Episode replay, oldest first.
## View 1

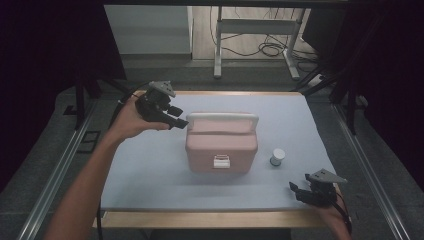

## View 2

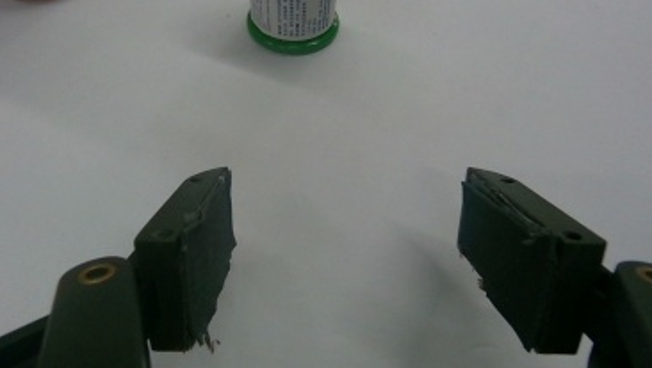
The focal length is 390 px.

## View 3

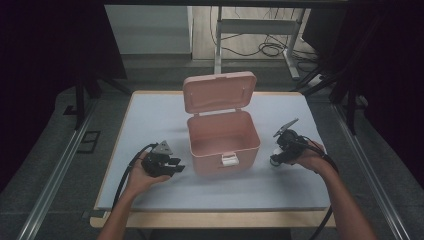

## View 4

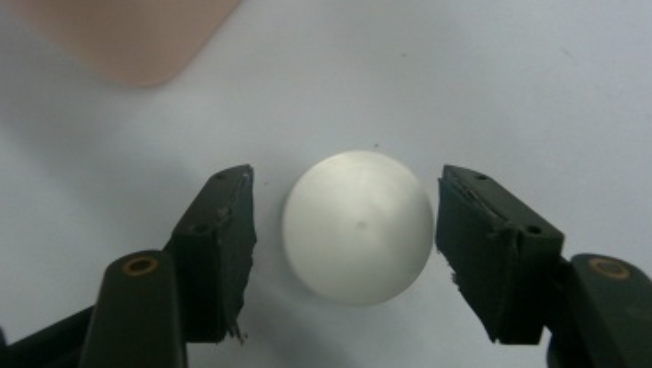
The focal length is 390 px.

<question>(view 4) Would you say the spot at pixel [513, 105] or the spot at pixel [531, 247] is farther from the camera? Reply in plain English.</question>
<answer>the spot at pixel [513, 105]</answer>
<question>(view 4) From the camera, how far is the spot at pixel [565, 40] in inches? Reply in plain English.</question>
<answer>6.9 in.</answer>
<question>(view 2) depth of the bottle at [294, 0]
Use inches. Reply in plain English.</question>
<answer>The camera is 5.5 in from the bottle at [294, 0].</answer>
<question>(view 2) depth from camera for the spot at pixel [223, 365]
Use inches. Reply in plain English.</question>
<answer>It's 4.0 in away.</answer>
